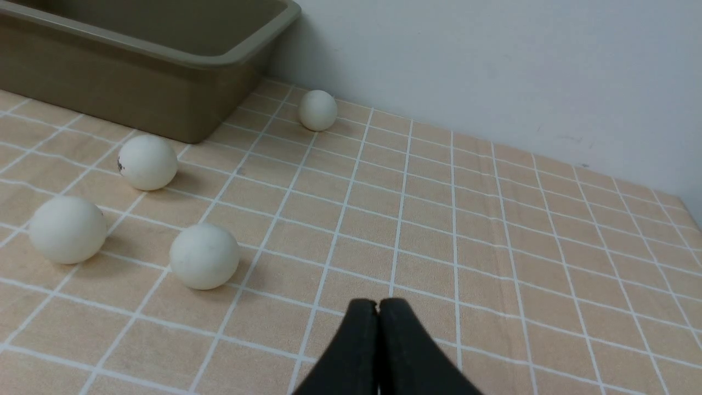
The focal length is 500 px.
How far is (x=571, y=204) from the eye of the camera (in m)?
0.507

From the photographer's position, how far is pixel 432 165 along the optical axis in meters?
0.505

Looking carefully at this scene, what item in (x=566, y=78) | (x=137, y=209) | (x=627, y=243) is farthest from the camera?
(x=566, y=78)

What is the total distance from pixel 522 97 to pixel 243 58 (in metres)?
0.315

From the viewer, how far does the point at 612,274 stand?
0.424 metres

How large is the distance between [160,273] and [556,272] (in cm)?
30.0

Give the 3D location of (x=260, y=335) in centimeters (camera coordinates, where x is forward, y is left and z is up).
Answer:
(29.2, 5.9, -7.6)

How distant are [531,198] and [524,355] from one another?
211 mm

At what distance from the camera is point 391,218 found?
0.415m

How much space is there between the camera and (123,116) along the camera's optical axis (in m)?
0.422

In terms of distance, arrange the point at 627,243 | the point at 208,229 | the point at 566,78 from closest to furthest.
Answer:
the point at 208,229 < the point at 627,243 < the point at 566,78

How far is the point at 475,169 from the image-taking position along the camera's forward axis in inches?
20.44

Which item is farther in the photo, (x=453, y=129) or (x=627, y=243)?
(x=453, y=129)

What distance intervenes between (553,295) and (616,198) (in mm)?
216

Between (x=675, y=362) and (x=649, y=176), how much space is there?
28.4cm

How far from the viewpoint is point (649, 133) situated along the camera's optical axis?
21.49 inches

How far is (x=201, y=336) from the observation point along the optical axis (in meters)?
0.282

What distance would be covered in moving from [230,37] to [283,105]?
0.100 meters

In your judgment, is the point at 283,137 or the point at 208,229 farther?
the point at 283,137

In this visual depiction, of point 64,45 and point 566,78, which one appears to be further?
point 566,78

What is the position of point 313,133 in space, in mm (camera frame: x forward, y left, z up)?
(501, 49, 73)

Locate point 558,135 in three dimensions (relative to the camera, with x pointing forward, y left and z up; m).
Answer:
(0.566, -0.223, 0.080)

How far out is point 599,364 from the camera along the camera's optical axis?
337mm
